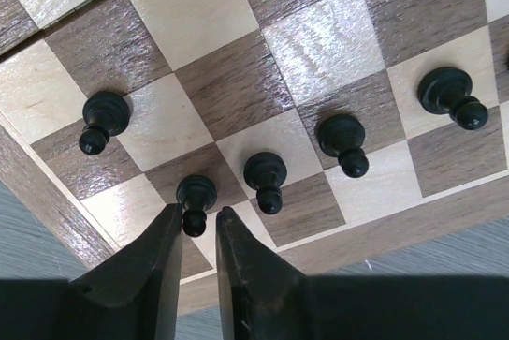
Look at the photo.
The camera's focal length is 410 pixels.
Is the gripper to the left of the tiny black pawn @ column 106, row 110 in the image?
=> nope
